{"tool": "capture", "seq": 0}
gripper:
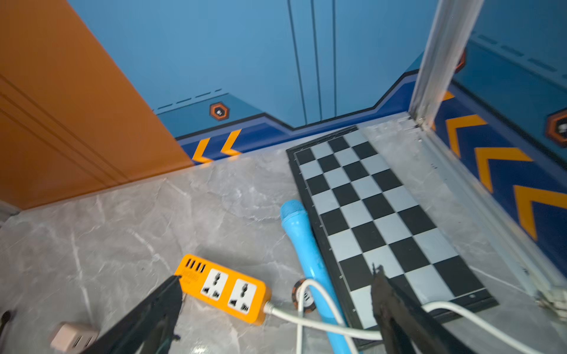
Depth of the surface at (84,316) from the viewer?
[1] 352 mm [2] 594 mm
1
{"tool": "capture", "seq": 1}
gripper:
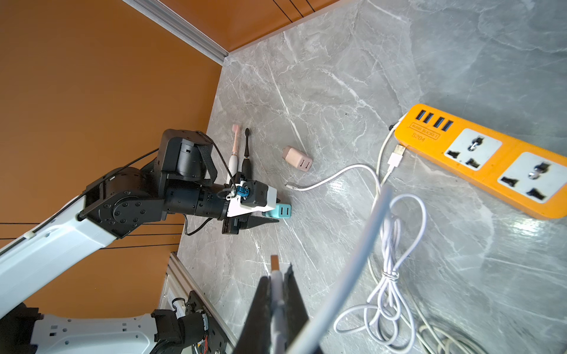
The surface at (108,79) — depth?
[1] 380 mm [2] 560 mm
2
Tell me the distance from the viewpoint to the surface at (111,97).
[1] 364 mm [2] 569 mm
2
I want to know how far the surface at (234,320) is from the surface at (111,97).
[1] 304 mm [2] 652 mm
2
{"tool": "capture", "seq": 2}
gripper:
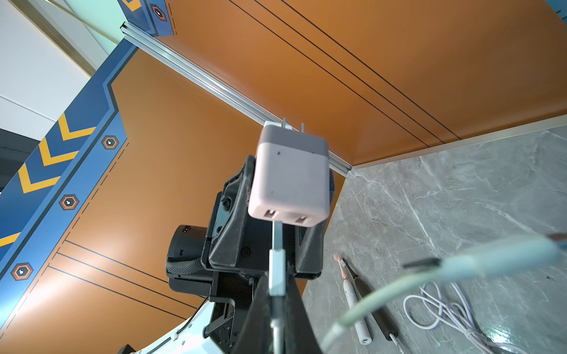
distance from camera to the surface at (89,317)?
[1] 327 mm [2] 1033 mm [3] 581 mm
3
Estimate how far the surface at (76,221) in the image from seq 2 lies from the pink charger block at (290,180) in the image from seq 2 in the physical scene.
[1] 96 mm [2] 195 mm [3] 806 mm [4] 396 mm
3
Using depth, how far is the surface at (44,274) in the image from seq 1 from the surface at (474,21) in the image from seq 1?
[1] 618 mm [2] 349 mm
1
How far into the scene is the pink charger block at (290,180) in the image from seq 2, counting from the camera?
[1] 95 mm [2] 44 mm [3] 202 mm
1
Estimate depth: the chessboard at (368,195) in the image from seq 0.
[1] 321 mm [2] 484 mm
1
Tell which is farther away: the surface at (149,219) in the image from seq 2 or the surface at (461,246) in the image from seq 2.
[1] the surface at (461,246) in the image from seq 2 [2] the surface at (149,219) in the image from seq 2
2
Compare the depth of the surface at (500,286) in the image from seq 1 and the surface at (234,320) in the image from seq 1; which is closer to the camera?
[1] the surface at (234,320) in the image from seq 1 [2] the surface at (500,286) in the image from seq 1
2
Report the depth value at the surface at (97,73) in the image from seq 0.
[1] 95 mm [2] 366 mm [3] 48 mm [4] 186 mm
2
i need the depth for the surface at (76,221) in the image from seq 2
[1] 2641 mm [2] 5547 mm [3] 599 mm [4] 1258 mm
3
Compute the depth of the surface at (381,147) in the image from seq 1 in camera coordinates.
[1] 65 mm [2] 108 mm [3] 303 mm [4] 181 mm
3
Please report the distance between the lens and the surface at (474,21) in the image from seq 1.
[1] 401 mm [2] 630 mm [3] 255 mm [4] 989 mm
3
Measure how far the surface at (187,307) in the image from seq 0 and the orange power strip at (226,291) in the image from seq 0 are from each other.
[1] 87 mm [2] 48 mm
1
